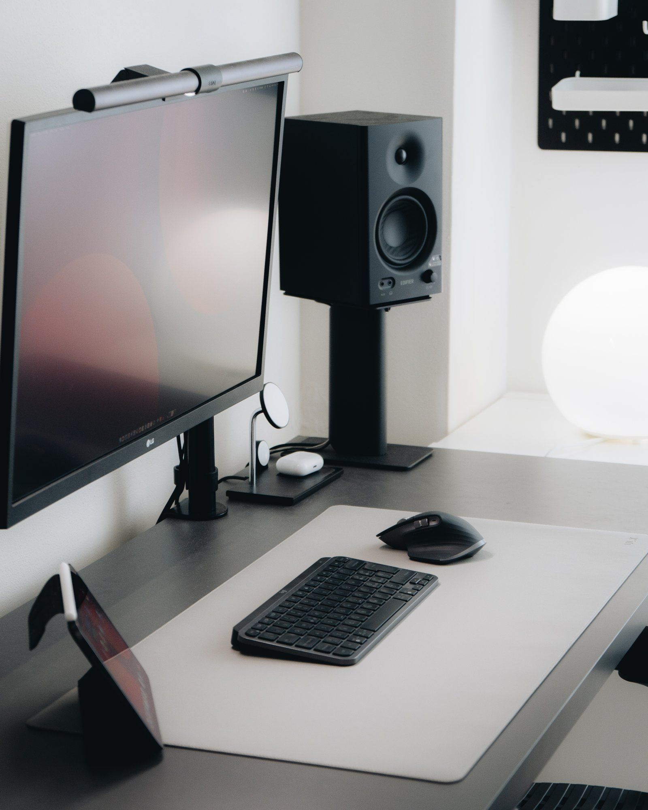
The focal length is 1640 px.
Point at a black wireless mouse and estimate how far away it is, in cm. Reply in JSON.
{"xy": [434, 537], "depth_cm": 178.8}
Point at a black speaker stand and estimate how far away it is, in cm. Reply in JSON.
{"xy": [360, 393], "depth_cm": 217.3}
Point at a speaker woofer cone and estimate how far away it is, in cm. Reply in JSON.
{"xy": [401, 231], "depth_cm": 212.7}
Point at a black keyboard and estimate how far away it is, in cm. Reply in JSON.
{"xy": [333, 611], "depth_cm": 163.6}
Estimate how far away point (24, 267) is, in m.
1.470
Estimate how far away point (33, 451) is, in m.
1.532
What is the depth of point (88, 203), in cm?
154.9
